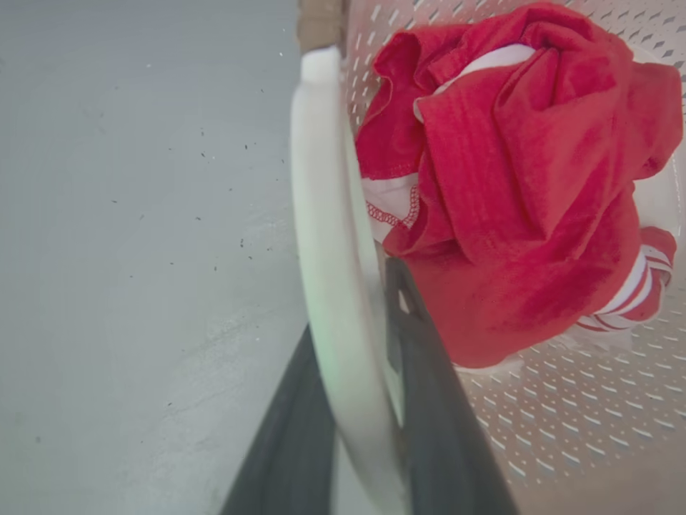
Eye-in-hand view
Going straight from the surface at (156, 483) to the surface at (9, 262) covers 18.1 centimetres.
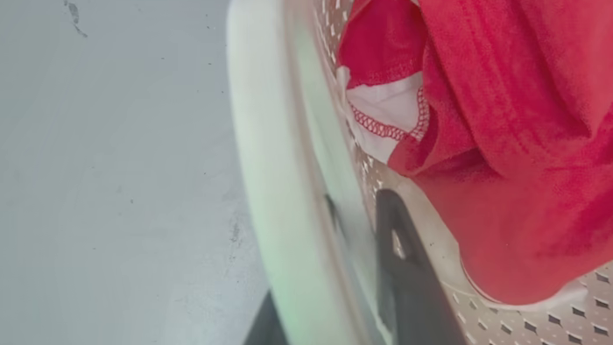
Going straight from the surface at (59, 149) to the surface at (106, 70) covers 10.2 centimetres.
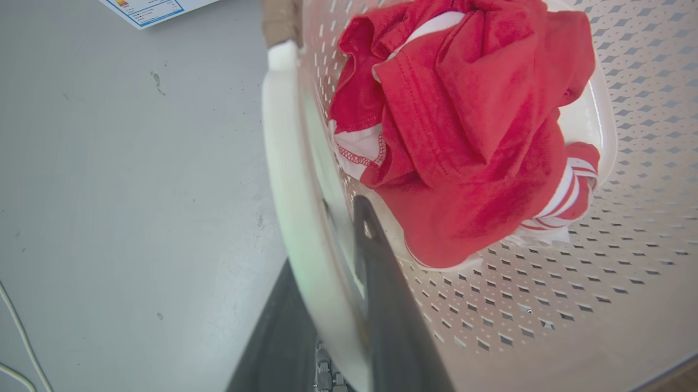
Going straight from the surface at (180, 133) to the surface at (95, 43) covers 21.0 centimetres.
